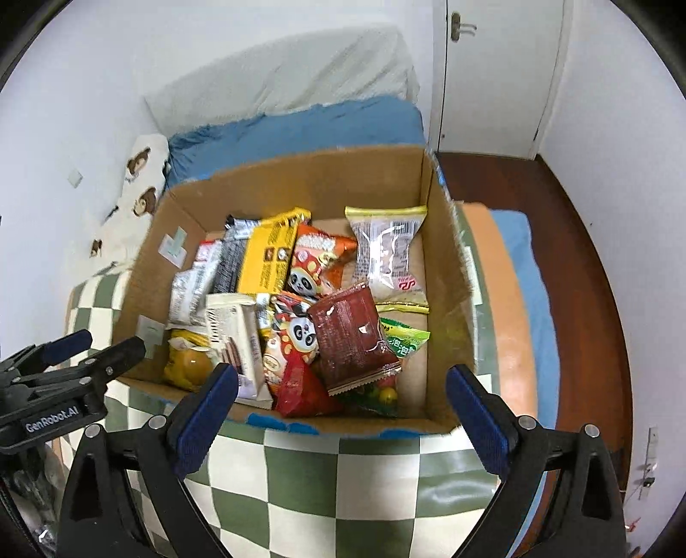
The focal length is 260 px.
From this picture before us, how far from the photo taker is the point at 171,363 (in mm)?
279

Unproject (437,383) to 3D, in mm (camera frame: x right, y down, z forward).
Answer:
(85, 86, 217)

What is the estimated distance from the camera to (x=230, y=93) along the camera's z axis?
1142 millimetres

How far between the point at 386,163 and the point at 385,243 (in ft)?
0.29

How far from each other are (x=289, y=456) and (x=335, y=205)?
30.5cm

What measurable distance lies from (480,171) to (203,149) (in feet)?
6.02

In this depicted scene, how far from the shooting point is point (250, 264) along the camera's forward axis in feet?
1.00

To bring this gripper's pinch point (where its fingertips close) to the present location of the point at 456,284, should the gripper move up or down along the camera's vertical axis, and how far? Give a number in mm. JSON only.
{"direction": "up", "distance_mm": 39}

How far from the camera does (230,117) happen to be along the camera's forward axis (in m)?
1.28

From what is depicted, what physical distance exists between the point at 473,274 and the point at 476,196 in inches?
60.19

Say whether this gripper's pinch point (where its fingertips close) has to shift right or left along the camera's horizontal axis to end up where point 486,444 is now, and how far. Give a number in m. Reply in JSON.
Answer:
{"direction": "right", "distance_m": 0.049}

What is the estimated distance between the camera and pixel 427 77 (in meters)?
1.24

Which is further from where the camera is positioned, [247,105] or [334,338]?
[247,105]

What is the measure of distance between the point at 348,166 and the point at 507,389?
29.5cm

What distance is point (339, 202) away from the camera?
32.6cm

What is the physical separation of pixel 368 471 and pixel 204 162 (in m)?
1.44

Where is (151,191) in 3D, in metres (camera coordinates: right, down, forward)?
(-0.919, -0.462, 0.974)

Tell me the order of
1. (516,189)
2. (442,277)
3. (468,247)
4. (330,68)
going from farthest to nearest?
(516,189) → (330,68) → (468,247) → (442,277)

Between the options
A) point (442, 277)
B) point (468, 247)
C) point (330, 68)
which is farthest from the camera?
point (330, 68)

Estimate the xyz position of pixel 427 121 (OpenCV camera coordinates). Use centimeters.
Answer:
(60.5, -119.1, 156.6)

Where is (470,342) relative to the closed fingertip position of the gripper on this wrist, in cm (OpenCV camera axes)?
(8.4, 0.0, 3.2)

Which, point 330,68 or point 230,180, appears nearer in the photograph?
point 230,180

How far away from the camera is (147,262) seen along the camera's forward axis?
277 mm

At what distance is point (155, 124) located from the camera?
1146 millimetres

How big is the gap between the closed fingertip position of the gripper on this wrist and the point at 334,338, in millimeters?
117

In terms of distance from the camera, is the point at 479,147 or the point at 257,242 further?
the point at 479,147

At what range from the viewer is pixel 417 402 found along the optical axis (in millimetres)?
244
